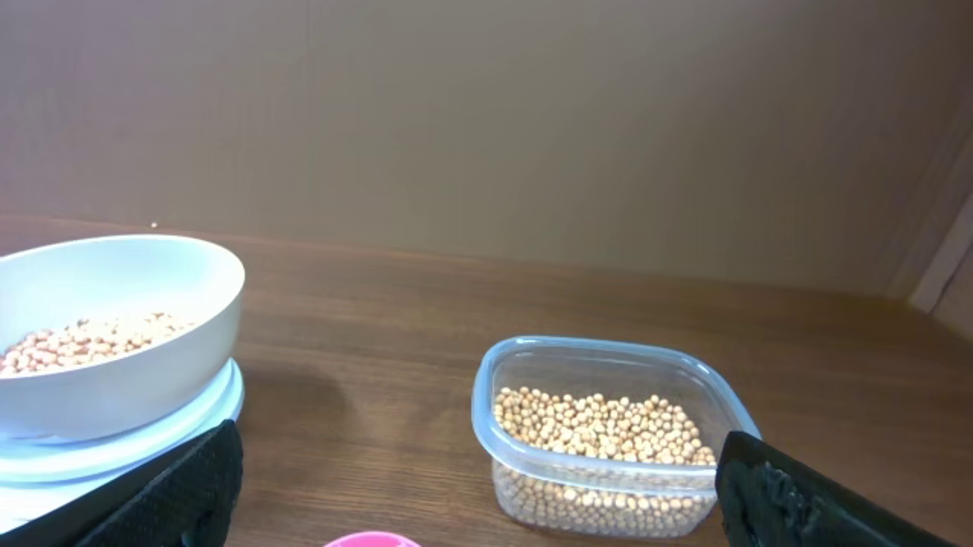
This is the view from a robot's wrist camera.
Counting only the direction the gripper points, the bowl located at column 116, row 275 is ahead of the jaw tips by 24.9 cm.
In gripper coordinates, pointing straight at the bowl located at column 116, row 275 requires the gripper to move down.
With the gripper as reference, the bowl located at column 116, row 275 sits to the left.
